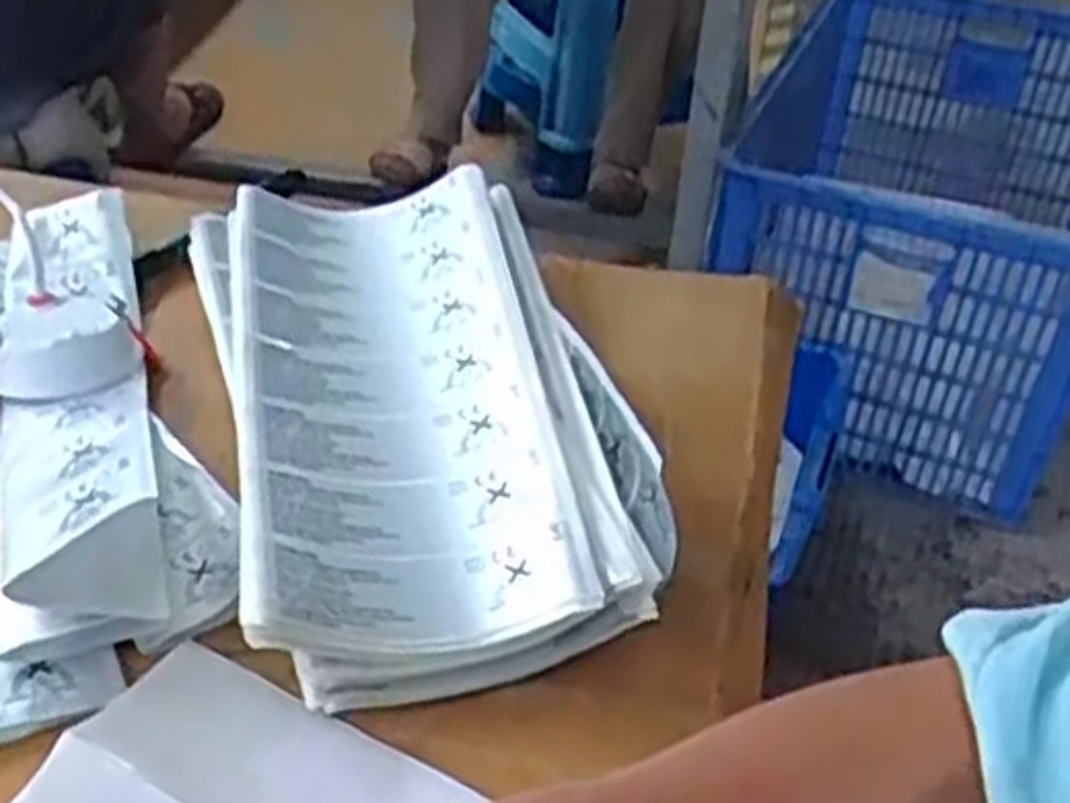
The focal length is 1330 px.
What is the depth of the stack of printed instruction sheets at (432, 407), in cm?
58.4
